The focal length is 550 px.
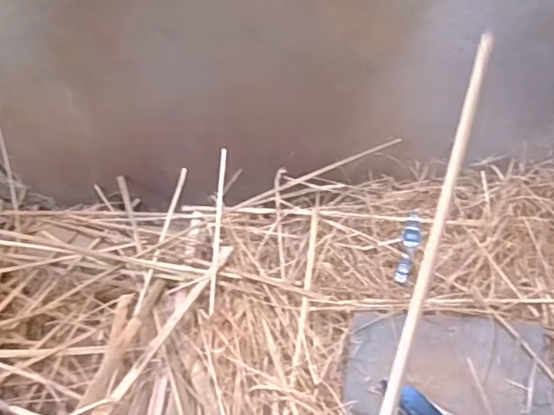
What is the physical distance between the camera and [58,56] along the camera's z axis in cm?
104.8

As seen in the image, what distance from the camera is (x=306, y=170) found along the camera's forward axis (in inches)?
43.81

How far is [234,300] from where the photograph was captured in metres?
0.988

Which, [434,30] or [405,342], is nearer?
[405,342]

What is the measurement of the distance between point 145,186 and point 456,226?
67.5 centimetres

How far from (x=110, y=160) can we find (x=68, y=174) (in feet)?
0.405

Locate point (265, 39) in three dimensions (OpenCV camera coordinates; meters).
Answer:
(-0.021, -0.294, 0.951)

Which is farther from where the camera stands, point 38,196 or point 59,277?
point 38,196

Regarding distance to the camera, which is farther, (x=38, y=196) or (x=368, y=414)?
(x=38, y=196)

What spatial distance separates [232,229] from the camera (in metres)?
1.085

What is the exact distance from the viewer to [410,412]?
73.0 centimetres

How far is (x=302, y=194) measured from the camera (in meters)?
1.105

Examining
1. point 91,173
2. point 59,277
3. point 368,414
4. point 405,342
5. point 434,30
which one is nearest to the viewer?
point 405,342

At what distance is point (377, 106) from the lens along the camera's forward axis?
3.313ft

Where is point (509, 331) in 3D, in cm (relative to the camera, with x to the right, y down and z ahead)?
(33.0, 17.6, 78.2)

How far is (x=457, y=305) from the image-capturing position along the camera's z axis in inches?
34.10

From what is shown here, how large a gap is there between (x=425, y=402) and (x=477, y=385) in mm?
72

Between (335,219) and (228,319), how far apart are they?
273 millimetres

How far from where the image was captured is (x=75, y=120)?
3.747ft

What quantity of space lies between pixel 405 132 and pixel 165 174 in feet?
1.710

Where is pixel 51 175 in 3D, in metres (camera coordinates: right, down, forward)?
(-0.522, -0.074, 1.257)

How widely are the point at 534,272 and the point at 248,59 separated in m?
0.610

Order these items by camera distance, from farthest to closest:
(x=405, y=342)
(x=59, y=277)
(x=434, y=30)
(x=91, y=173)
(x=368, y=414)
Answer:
(x=91, y=173) > (x=59, y=277) > (x=434, y=30) > (x=368, y=414) > (x=405, y=342)
